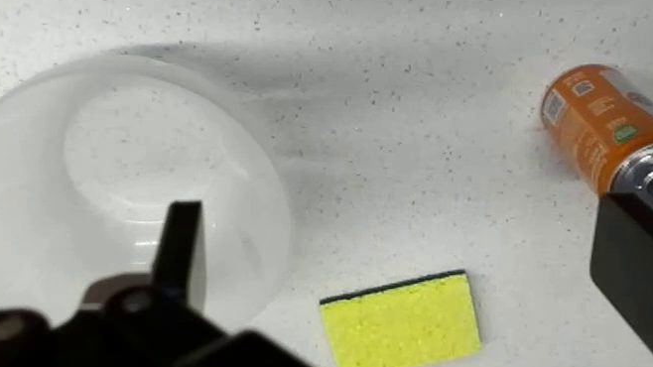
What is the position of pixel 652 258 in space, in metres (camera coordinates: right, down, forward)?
(0.061, 0.014, 0.144)

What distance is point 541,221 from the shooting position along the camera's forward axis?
535 millimetres

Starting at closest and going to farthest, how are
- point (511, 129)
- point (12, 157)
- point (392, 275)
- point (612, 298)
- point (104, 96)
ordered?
point (612, 298) < point (12, 157) < point (104, 96) < point (511, 129) < point (392, 275)

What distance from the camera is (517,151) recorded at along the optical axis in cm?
50.5

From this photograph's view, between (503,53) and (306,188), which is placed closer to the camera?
(503,53)

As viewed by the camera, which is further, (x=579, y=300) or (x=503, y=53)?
(x=579, y=300)

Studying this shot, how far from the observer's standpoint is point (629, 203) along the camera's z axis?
0.157 meters

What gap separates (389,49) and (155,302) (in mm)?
366

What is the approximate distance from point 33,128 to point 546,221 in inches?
14.03

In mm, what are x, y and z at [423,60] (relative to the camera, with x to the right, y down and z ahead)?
(61, -79, 466)

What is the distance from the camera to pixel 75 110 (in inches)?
18.00

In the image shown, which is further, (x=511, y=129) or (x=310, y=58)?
(x=511, y=129)

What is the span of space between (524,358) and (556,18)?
0.911 feet

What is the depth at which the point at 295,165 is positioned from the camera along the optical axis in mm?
496

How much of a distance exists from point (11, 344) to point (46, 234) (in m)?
0.391

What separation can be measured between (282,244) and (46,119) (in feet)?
0.555

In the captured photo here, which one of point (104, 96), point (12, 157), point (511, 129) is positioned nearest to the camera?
point (12, 157)

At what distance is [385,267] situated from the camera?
0.545 m

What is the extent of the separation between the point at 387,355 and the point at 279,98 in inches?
8.80

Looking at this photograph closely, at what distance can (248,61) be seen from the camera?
45.5 cm

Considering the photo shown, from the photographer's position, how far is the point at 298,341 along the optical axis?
0.573m

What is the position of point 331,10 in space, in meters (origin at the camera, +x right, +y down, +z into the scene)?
(0.003, -0.106, 0.444)

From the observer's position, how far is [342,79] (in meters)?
0.468
